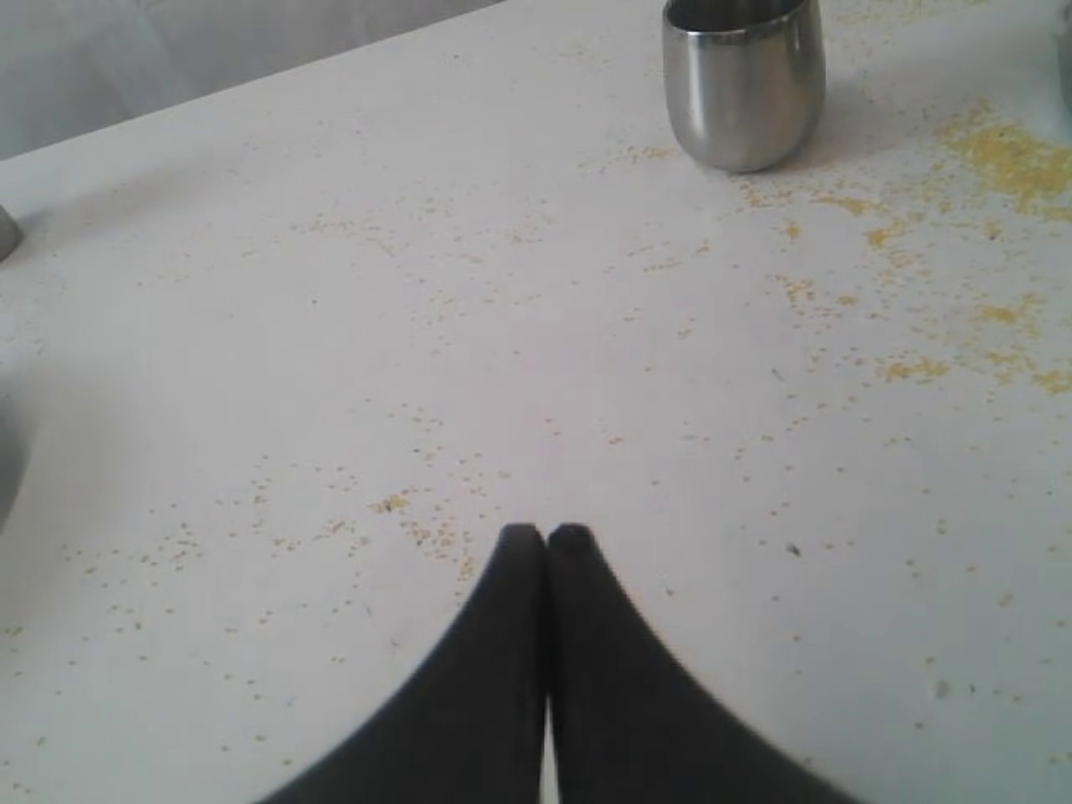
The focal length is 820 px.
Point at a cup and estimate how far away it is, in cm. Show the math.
Pixel: (742, 59)
Edges: (665, 86), (824, 86)
Span in pixels = 824 - 665 = 159 px
Real span: about 7.2 cm
Distance from the camera = focal length * real span / span in pixels = 820 * 7.2 / 159 = 37.1 cm
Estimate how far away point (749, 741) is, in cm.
6.8
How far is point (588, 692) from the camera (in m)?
0.075
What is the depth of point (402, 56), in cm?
63.7
